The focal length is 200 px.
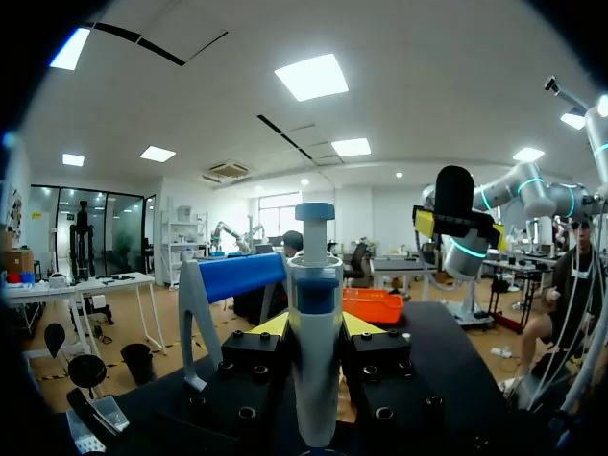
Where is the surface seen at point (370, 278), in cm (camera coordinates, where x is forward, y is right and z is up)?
(389.5, 134.0, -102.8)

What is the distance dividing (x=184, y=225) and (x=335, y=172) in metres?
3.819

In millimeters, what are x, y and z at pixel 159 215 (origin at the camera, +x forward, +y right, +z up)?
(3927, -3393, 338)

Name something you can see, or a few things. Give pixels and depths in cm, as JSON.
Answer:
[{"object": "pipette", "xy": [314, 354], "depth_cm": 7.6}]

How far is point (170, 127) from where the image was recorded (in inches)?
87.01

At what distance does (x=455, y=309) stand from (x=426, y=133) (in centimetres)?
261.8

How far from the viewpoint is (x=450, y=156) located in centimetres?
312.0

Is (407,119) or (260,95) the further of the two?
(407,119)

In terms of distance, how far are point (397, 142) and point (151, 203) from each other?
6.075 meters

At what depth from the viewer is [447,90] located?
4.775 feet

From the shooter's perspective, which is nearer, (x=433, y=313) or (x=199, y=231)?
(x=433, y=313)

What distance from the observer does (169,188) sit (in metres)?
4.133

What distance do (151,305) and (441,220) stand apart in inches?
144.42

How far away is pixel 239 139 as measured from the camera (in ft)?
9.661

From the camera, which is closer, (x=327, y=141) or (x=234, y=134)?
(x=234, y=134)

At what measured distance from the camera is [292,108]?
2.242 meters

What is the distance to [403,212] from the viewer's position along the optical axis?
16.508 ft

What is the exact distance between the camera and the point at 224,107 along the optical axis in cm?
205.0
